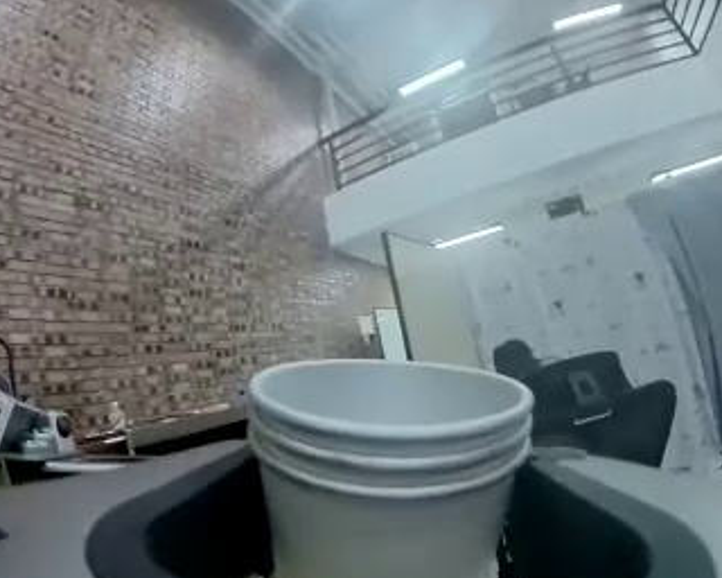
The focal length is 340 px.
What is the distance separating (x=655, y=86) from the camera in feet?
6.791

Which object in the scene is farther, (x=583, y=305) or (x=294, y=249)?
(x=294, y=249)

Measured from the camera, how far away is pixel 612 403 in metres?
0.639

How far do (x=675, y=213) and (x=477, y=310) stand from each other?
141.0 cm

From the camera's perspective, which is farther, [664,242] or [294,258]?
[294,258]

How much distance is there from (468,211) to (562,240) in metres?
1.508

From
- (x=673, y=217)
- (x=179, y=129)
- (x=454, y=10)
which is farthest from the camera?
(x=454, y=10)

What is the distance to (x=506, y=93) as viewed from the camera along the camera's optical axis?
3221 mm

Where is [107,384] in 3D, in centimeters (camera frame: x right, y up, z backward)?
(-134.2, -50.3, -156.2)

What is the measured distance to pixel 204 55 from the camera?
2.630 metres

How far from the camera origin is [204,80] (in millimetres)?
2603

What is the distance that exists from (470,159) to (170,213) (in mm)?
2569

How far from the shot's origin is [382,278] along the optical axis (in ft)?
15.486

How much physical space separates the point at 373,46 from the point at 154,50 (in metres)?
3.360

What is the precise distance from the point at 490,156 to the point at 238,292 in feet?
8.150

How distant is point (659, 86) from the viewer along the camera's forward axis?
6.727ft

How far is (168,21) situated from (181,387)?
2.964 m

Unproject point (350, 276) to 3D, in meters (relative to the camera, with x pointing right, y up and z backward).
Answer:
(-0.122, 0.146, -4.005)

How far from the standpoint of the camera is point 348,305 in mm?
3793

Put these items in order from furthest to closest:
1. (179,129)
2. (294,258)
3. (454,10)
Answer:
(454,10) → (294,258) → (179,129)

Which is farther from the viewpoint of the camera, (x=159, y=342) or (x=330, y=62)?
(x=330, y=62)

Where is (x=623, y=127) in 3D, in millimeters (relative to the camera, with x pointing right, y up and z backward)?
(2205, 1377, -2242)

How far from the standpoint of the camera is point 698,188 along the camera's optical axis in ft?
4.708
